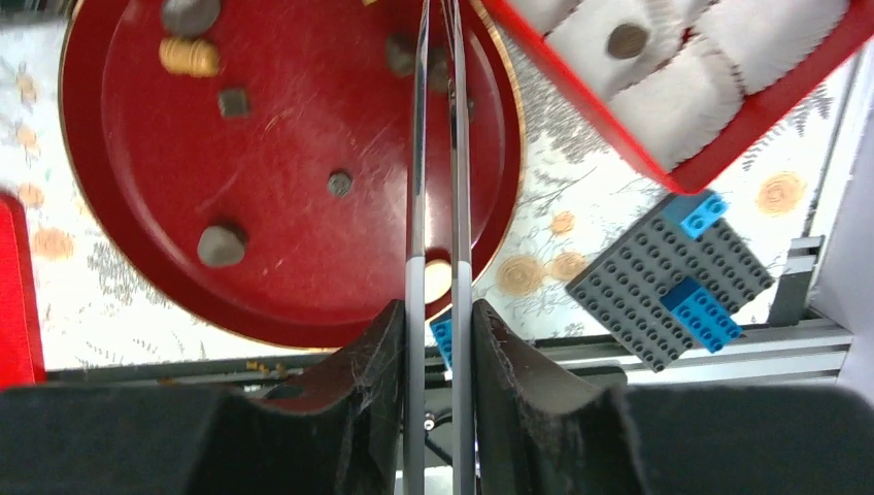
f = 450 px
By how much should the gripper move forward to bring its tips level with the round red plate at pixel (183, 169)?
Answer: About 6.6 in
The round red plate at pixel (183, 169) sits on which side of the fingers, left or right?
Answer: Left
